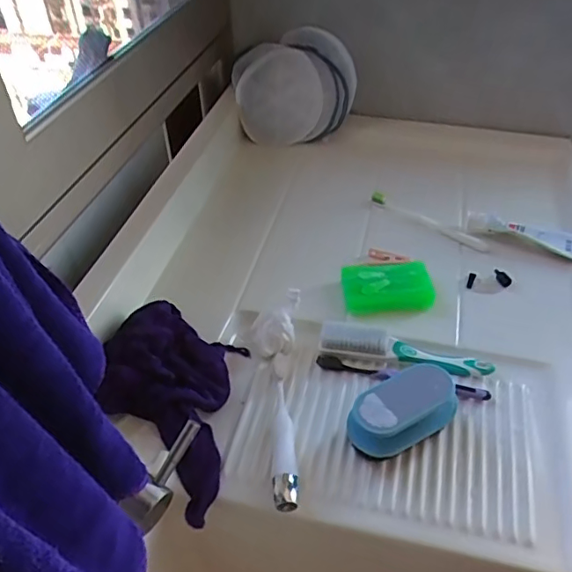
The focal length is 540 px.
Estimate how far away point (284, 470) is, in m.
0.530
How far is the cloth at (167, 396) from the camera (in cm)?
55.0
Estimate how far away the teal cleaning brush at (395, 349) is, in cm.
58.9
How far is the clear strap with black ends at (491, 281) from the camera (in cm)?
67.5
